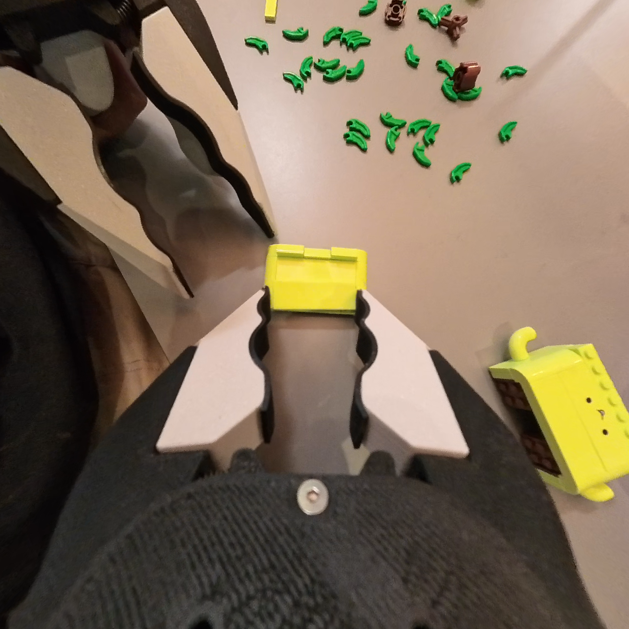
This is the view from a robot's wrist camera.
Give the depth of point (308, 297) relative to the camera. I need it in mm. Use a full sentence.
Looking through the camera, point (308, 297) is about 155 mm away.
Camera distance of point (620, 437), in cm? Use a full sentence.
The z-distance from the camera to point (620, 437) is 12.8 cm.
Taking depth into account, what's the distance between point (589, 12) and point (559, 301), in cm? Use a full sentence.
Between point (589, 12) and point (559, 301), the distance is 24.7 cm.
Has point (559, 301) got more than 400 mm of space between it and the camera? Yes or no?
no
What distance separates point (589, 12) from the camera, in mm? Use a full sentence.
Point (589, 12) sits 213 mm from the camera.
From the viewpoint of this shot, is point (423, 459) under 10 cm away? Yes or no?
yes
